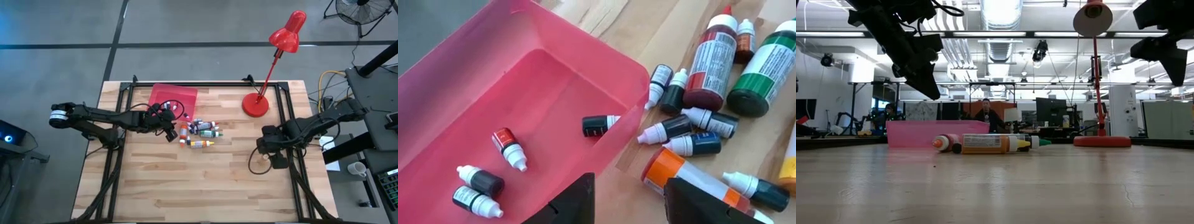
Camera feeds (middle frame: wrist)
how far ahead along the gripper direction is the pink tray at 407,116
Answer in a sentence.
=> I'd say 15.3cm.
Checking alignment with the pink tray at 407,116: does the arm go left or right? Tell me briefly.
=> Left, that's it.
